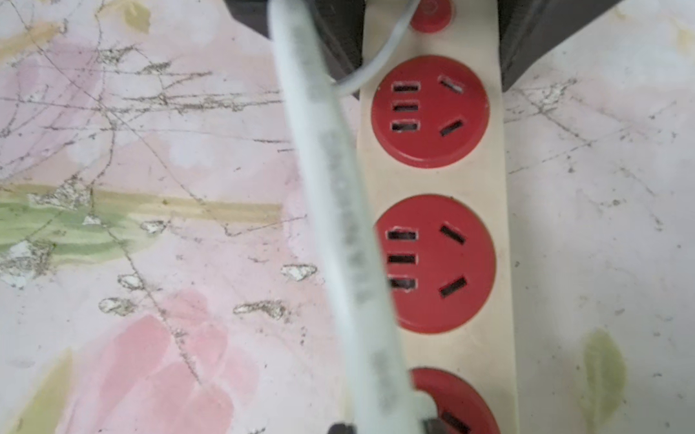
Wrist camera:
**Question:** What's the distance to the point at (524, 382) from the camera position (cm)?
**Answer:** 13.8 cm.

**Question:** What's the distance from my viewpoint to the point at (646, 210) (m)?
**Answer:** 0.142 m.

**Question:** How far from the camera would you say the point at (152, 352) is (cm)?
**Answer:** 17.0 cm.

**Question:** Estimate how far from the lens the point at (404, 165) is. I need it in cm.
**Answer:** 13.2 cm.

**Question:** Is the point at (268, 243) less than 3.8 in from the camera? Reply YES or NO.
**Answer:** NO.

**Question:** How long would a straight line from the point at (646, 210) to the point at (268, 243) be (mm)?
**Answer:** 136 mm.

